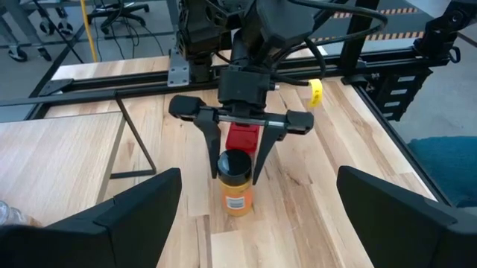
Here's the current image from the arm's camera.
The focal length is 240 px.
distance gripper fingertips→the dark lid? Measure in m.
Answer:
The separation between the fingertips and the dark lid measures 0.20 metres.
